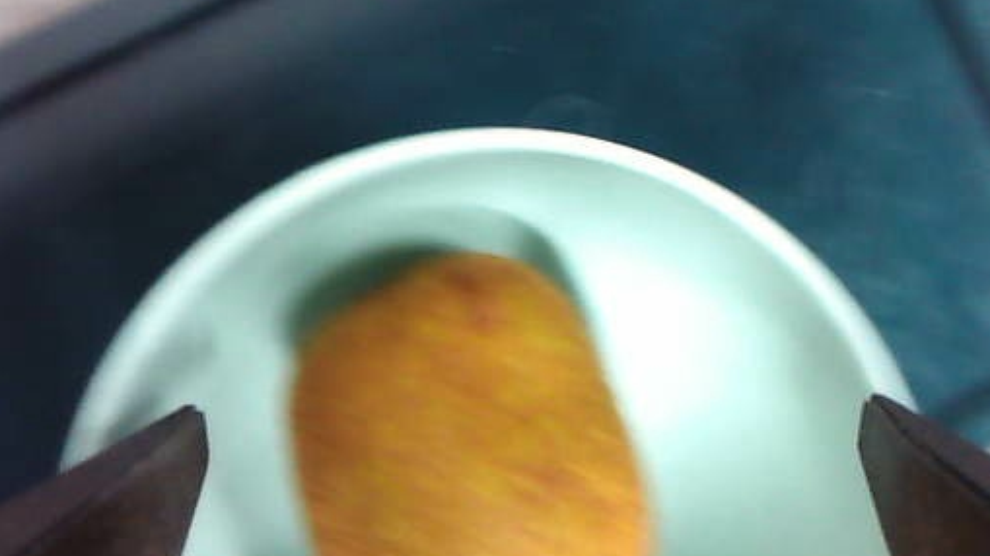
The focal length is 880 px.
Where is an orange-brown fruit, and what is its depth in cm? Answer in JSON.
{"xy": [465, 465], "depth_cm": 13.3}
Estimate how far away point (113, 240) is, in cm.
17.5
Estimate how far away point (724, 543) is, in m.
0.170
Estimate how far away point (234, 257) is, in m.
0.130
